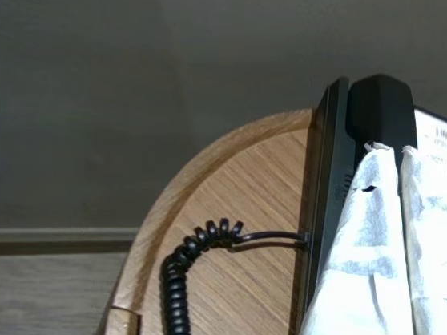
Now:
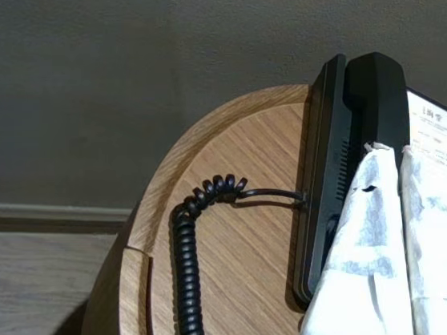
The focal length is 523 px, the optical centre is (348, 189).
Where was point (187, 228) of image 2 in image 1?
[177, 282]
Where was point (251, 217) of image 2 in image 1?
[249, 261]
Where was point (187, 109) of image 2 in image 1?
[195, 131]
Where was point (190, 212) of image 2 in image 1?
[181, 264]
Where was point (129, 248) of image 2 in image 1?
[115, 307]
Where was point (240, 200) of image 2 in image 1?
[237, 245]
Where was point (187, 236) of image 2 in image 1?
[177, 291]
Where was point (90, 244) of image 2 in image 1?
[113, 262]
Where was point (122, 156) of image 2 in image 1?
[135, 179]
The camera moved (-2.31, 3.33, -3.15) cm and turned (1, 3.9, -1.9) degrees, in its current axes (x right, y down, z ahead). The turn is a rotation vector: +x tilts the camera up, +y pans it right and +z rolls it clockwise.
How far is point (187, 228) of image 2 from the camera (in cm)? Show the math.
Same point in image 1: (177, 282)
Lens distortion: small
With the camera's turn undone = (177, 282) rotated by (-1, -3.9, 1.9) degrees = (133, 287)
Disparity in y = 287 - 228 = 59 px
Pixels from centre = 287 - 189 = 98 px
Depth = (focal length * move down - pixels from centre * move ahead) / disparity = (523 * 3.33 - 98 * (-3.15)) / 59 = (1741.59 - (-308.7)) / 59 = 2050.29 / 59 = 34.8 cm
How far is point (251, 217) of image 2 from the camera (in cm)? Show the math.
Same point in image 1: (249, 261)
Lens distortion: small
With the camera's turn undone = (249, 261) rotated by (-1, -3.9, 1.9) degrees = (209, 268)
Disparity in y = 268 - 217 = 51 px
Pixels from centre = 268 - 189 = 79 px
Depth = (focal length * move down - pixels from centre * move ahead) / disparity = (523 * 3.33 - 79 * (-3.15)) / 51 = (1741.59 - (-248.85)) / 51 = 1990.44 / 51 = 39.0 cm
